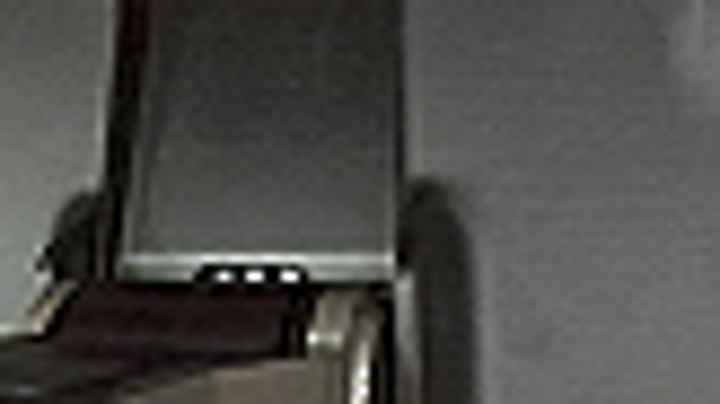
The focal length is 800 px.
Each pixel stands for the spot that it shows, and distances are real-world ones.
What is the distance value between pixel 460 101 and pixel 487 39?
0.04 metres

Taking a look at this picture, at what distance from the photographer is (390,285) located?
1.257 feet

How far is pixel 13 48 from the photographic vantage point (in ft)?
1.68

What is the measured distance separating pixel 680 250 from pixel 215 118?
10.55 inches

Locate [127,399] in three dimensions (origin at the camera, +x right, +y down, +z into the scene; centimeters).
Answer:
(-6.3, 5.4, 21.0)

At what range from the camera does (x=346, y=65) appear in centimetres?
48.1

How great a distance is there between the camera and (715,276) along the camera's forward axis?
1.293 ft

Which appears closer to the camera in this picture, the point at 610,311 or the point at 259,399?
the point at 259,399

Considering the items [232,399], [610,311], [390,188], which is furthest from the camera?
[390,188]

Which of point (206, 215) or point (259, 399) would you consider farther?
point (206, 215)

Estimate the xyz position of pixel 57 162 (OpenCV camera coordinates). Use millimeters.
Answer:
(-193, -25, 485)

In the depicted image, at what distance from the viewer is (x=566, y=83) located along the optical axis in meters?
0.42

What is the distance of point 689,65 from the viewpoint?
0.41m

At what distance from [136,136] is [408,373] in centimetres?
23.9

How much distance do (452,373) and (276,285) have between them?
0.308ft

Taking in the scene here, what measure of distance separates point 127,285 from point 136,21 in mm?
218

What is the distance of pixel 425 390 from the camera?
38.2cm

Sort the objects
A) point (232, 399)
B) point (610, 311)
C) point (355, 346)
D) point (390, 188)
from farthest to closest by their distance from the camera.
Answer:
point (390, 188) → point (610, 311) → point (355, 346) → point (232, 399)

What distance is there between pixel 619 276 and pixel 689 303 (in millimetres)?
31

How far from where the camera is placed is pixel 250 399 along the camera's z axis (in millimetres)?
270

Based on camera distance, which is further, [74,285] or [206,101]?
[206,101]

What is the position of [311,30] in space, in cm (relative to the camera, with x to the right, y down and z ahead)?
(-3.1, -10.8, 49.7)

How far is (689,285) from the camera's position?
39.5 centimetres
